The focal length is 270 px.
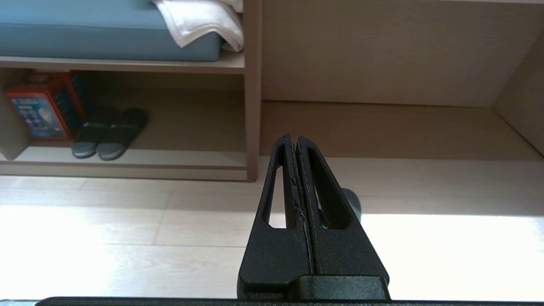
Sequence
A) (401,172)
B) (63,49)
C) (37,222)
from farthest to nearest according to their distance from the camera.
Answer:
(401,172) > (37,222) > (63,49)

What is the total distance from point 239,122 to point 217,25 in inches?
18.37

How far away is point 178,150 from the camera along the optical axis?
0.972 meters

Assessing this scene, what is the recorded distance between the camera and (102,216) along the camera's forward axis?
2.780ft

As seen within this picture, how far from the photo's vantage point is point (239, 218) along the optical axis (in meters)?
0.862

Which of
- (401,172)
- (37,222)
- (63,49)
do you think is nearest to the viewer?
(63,49)

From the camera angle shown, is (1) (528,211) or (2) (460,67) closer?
(1) (528,211)

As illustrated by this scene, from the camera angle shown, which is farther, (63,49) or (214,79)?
(214,79)

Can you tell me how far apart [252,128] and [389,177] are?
55.4 cm

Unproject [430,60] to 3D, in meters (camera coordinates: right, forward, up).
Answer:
(0.696, 1.197, 0.404)

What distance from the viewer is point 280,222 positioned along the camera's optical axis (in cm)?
83.6

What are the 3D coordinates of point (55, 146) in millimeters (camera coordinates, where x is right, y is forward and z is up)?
(-767, 957, 18)

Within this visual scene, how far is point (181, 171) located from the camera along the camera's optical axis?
0.935m

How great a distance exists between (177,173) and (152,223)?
0.186m

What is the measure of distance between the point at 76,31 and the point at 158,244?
0.592 m

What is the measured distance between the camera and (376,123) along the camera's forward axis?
4.033ft

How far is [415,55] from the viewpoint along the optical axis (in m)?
1.181

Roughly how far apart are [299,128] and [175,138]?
513 millimetres

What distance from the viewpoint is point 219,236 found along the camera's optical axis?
816mm

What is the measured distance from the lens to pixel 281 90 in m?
1.308

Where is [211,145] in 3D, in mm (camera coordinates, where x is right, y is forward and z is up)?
(-221, 991, 24)

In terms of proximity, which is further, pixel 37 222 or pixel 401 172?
pixel 401 172

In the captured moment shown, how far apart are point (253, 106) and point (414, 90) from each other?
91.9 cm
